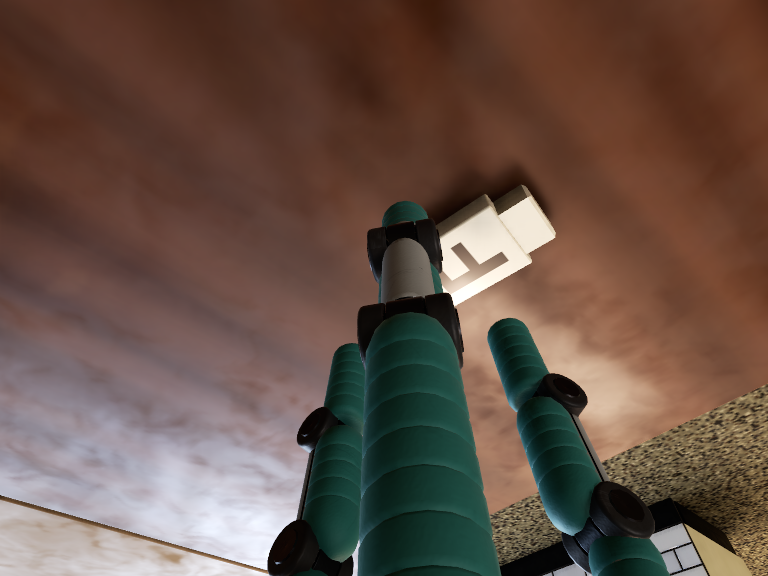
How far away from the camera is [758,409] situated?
166.1 centimetres

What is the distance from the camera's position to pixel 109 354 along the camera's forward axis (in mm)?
250

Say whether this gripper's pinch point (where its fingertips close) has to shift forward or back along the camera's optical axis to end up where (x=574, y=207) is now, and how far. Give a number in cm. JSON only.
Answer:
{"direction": "forward", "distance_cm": 2.9}

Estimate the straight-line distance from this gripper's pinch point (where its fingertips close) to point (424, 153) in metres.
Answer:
0.065

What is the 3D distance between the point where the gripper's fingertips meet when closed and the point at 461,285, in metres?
0.048

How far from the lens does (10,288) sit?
221 mm

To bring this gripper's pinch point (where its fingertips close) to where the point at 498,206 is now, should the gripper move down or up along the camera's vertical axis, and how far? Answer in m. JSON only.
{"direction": "up", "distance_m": 0.046}

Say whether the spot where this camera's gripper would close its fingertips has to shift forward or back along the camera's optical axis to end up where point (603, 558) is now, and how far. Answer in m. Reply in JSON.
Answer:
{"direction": "back", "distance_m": 0.064}

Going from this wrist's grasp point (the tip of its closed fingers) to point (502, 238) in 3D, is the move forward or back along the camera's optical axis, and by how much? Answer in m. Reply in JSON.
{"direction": "forward", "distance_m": 0.026}

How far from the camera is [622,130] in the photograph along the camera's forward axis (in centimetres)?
18.3

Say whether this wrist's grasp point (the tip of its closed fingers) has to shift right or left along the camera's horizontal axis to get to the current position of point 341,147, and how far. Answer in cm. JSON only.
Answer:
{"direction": "left", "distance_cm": 3.0}

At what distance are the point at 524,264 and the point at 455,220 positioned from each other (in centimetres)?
3.7

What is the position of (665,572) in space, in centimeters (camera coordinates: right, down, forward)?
(6.0, 6.1, 10.6)

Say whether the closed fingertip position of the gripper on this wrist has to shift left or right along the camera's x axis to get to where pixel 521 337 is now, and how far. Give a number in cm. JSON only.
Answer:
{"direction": "right", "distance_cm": 3.5}

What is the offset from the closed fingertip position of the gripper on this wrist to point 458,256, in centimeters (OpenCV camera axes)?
(1.7, -2.7, 3.1)

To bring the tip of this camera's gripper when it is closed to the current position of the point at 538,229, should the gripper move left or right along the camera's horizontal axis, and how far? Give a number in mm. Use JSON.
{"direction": "right", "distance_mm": 48}

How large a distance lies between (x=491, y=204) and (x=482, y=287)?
0.130 feet

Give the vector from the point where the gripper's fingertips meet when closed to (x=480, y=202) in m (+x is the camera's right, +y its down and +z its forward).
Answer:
(0.024, -0.047, 0.021)

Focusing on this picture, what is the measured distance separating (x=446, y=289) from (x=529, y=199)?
2.06 inches

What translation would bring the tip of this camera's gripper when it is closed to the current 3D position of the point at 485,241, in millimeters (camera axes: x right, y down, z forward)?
(27, -33, 26)
